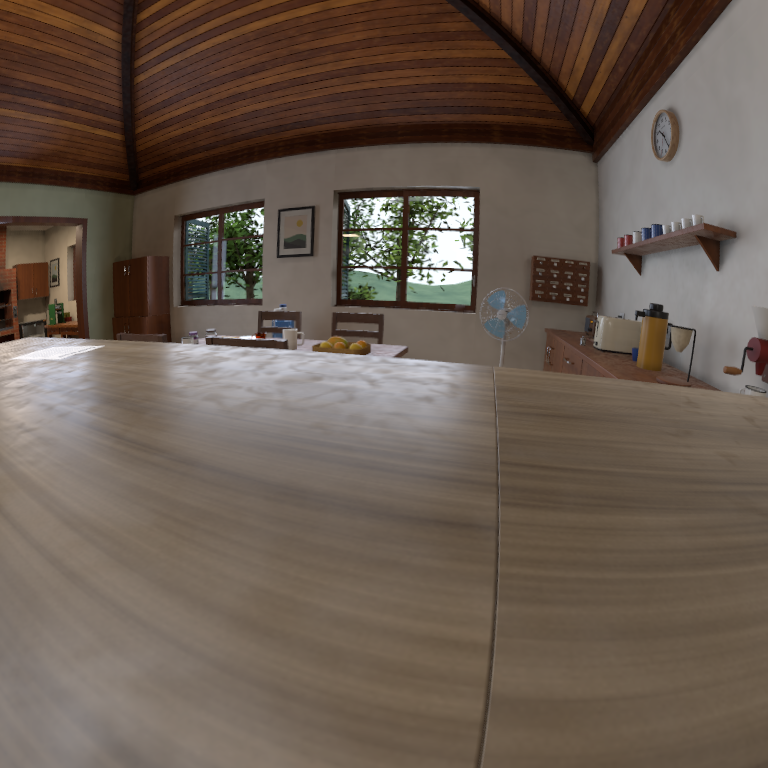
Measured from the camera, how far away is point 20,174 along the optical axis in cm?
224.0

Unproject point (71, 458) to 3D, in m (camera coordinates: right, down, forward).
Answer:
(-0.159, 0.038, 0.144)

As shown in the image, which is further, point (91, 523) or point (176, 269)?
point (176, 269)

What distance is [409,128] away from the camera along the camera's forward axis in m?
2.96

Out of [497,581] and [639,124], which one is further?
[639,124]

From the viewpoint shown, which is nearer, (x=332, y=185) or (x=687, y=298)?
(x=687, y=298)

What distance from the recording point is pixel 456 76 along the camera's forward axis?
2337mm

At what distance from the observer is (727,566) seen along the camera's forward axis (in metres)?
0.08

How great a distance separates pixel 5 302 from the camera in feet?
13.61

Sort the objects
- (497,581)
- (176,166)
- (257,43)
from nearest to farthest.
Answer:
(497,581), (257,43), (176,166)

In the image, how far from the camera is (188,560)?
0.10 metres

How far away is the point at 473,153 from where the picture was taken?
2920 millimetres

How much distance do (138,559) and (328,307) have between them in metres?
3.68

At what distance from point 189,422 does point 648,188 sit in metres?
2.57

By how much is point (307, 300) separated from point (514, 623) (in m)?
3.80

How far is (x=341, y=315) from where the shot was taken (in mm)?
2869

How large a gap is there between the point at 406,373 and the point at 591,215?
3383 millimetres

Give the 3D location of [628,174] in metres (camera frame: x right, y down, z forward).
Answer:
(1.703, -1.460, 1.964)

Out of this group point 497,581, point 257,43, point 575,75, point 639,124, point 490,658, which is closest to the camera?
point 490,658

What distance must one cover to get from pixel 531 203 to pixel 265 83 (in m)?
2.66

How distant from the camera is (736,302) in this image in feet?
3.16

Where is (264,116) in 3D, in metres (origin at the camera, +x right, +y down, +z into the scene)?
(-1.183, -2.647, 2.961)

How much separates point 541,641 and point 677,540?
0.246 feet
